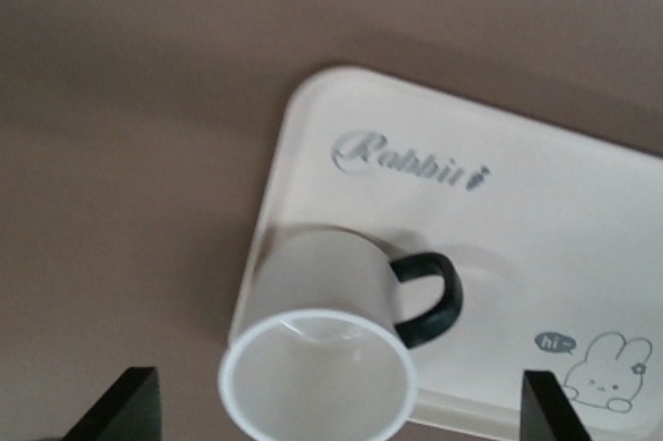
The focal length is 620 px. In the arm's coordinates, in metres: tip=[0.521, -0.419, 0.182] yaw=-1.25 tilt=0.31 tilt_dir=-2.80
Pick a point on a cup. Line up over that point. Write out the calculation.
Cup: at (328, 339)
Spot straight below the gripper: (355, 150)
Gap right in the image ≈ -0.022 m
Gap up in the image ≈ -0.131 m
Image right, in the arm's axes = (cos(yaw), sin(yaw)) = (cos(-1.25), sin(-1.25)) = (0.315, -0.949)
Image up, in the arm's axes = (-sin(yaw), cos(yaw)) = (0.949, 0.315)
Move = gap right × image right + gap up × image up = -0.022 × (0.315, -0.949) + (-0.131) × (0.949, 0.315) = (-0.131, -0.020) m
Target = tip + move = (0.521, -0.419) + (-0.131, -0.020) = (0.390, -0.439) m
Length of the move = √((-0.131)² + (-0.020)²) = 0.133 m
Lined up to begin with (within 0.02 m)? 0.133 ≥ 0.02, so no
